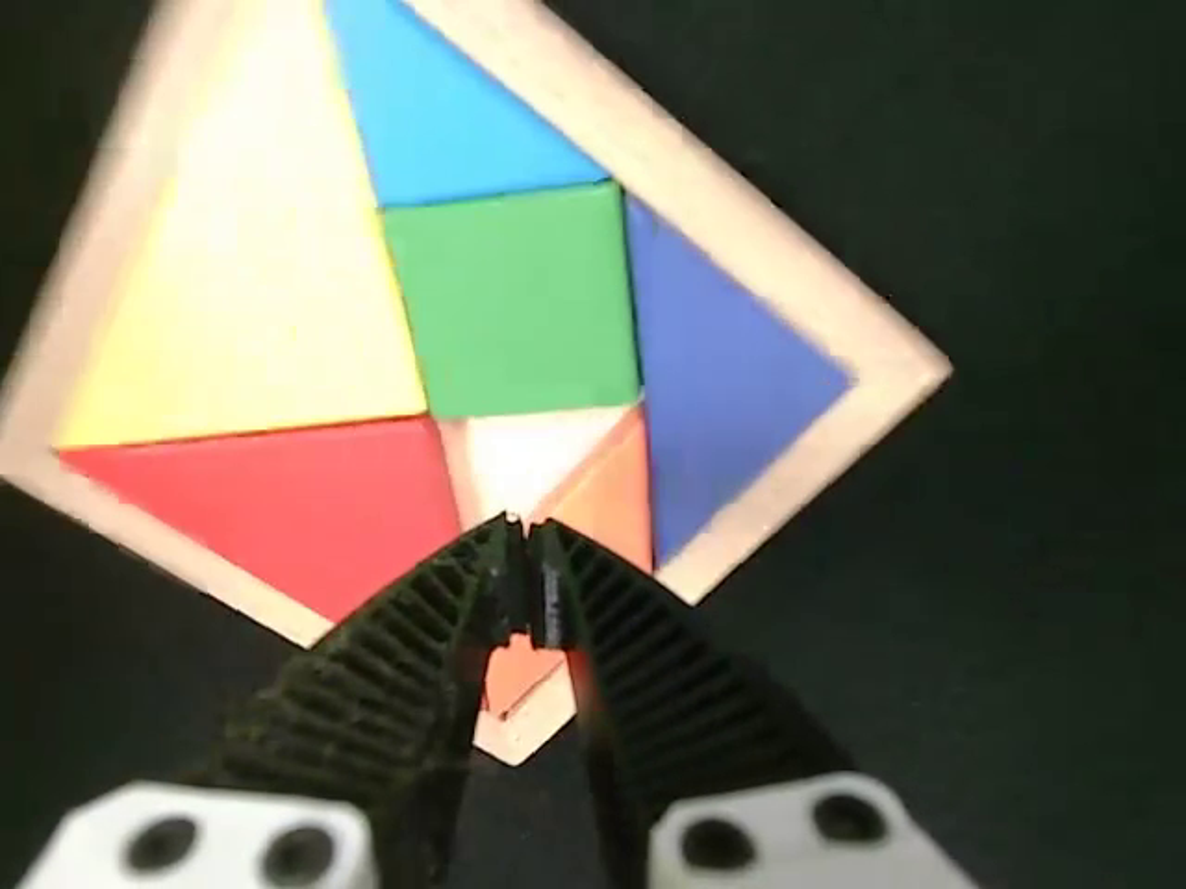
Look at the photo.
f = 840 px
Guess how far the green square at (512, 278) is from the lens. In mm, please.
I'd say 142 millimeters.

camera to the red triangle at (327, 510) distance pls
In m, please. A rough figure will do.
Maybe 0.16 meters.

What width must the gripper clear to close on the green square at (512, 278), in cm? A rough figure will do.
Looks like 4 centimeters.

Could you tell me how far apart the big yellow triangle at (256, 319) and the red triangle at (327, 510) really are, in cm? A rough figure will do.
Around 4 centimeters.

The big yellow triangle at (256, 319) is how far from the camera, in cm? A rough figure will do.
Maybe 15 centimeters.

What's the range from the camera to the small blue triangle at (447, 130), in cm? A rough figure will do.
Approximately 13 centimeters.

